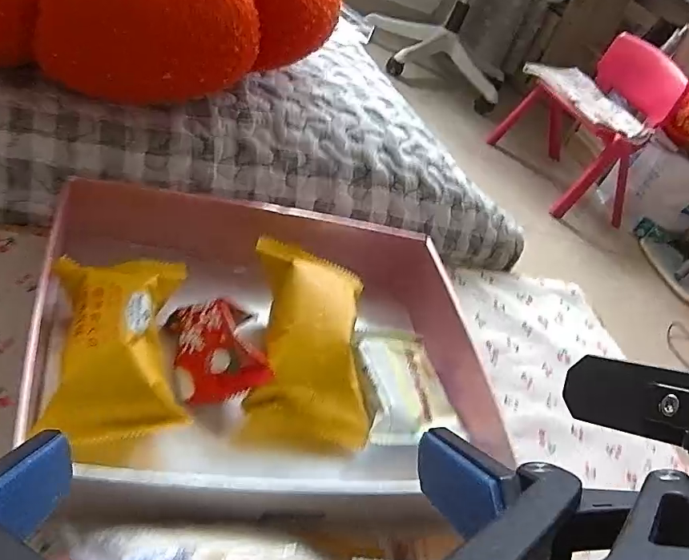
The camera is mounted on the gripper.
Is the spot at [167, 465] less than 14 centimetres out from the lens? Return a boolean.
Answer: false
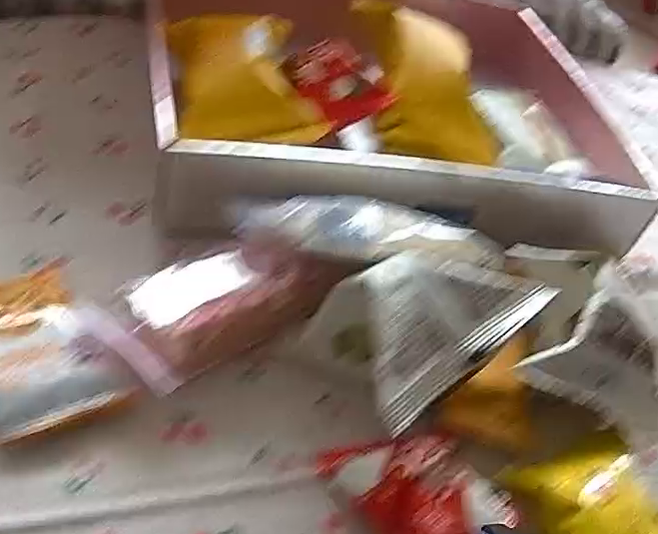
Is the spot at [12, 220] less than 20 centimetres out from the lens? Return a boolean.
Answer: false
